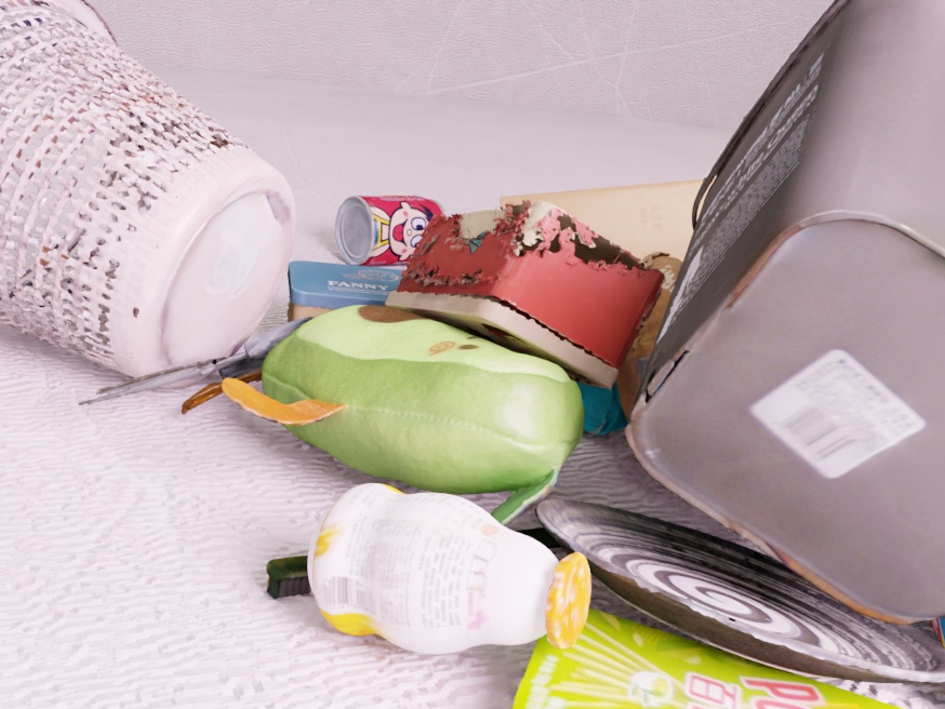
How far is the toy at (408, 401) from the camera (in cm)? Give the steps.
Opposite edges: (225, 378), (547, 492)
Physical size ≈ 18.3 cm
Size in pixels = sqrt((547 - 225)^2 + (492 - 378)^2) = 342 px
Focal length ≈ 990 px
Distance from the camera = focal length * physical size / size in pixels = 990 * 18.3 / 342 = 53.0 cm
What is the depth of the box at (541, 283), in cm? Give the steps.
Opposite edges: (422, 235), (642, 322)
Physical size ≈ 13.2 cm
Size in pixels = sqrt((642 - 422)^2 + (322 - 235)^2) = 237 px
Distance from the camera = focal length * physical size / size in pixels = 990 * 13.2 / 237 = 55.1 cm
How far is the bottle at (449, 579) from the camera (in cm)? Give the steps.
Opposite edges: (313, 541), (588, 614)
Physical size ≈ 11.2 cm
Size in pixels = sqrt((588 - 313)^2 + (614 - 541)^2) = 285 px
Distance from the camera = focal length * physical size / size in pixels = 990 * 11.2 / 285 = 38.9 cm
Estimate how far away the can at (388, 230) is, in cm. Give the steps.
Opposite edges: (336, 214), (442, 214)
Physical size ≈ 10.2 cm
Size in pixels = 442 - 336 = 106 px
Distance from the camera = focal length * physical size / size in pixels = 990 * 10.2 / 106 = 95.3 cm
